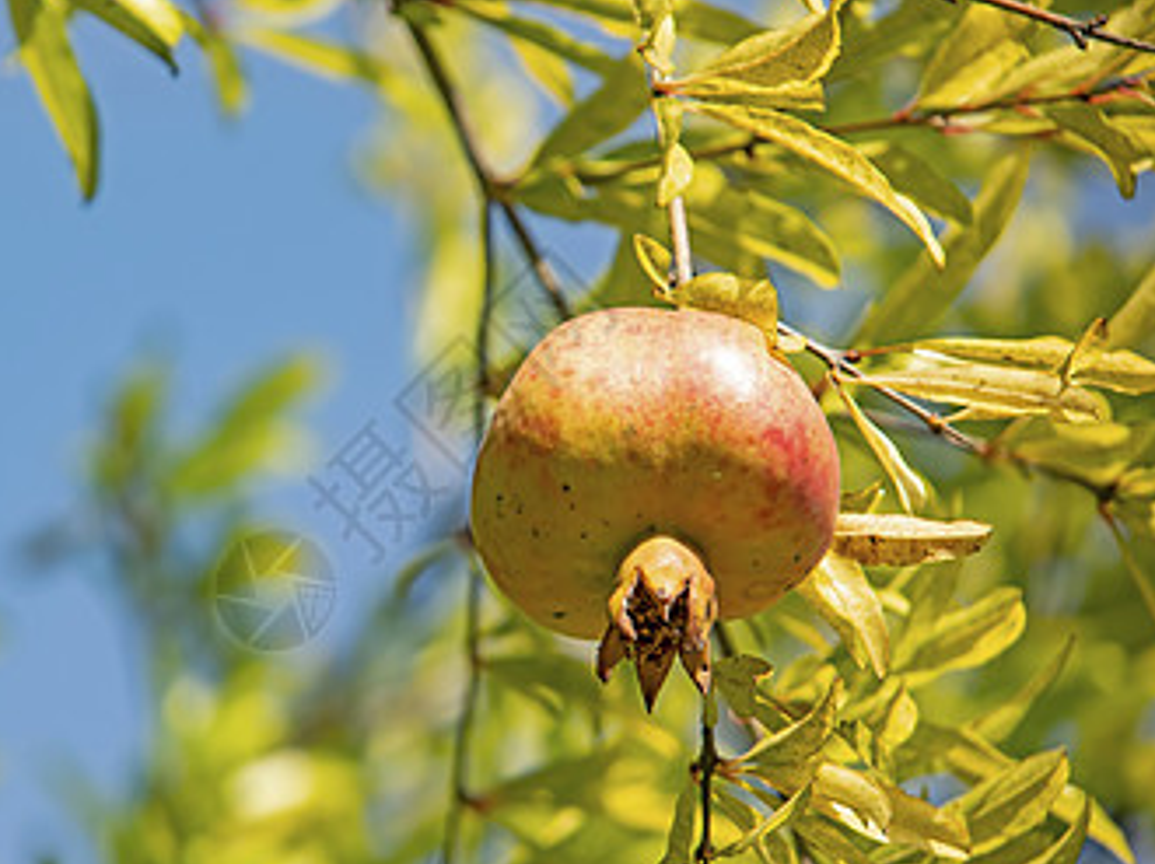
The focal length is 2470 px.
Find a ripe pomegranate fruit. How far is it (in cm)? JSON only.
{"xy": [652, 484], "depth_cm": 52.0}
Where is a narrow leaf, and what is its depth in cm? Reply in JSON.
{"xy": [831, 162], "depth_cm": 55.5}
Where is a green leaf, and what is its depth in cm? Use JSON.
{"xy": [1065, 362], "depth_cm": 55.5}
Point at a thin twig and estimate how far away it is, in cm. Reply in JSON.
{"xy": [470, 585], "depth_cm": 70.3}
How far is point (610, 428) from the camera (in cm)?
52.0
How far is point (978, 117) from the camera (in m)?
0.669
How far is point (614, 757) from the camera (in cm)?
71.8
